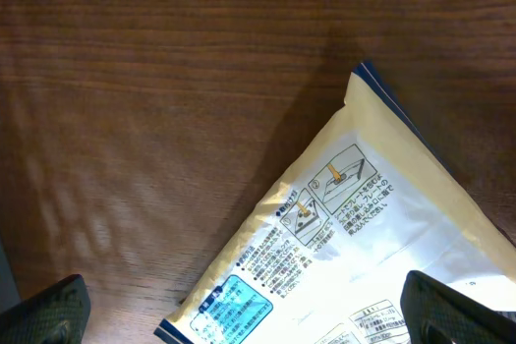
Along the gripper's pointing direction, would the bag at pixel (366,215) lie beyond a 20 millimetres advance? yep
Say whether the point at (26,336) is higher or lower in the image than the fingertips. The point at (26,336) is lower in the image.
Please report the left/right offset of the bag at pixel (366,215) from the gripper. Measured sideways from the fingers, the position of the bag at pixel (366,215) is 2 inches to the right.
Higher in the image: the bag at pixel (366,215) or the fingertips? The bag at pixel (366,215) is higher in the image.
